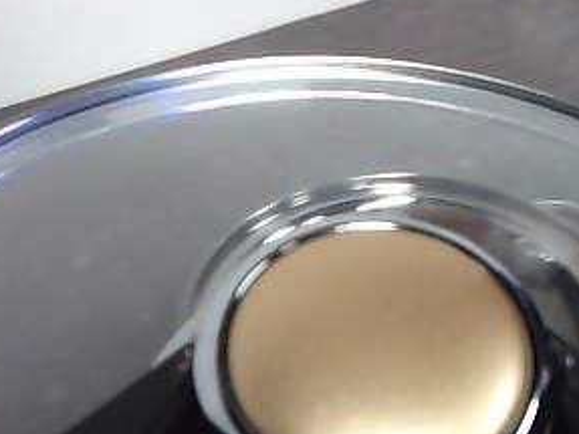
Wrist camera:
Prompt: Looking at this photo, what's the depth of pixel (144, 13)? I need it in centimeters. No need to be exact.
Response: 87 cm

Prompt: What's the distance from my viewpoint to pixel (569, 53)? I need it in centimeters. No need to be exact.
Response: 90 cm

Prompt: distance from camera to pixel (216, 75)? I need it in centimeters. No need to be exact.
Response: 22 cm

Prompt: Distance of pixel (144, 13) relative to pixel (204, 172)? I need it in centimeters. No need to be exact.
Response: 70 cm

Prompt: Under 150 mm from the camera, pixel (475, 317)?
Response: yes

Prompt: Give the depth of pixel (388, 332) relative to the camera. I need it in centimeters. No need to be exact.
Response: 10 cm

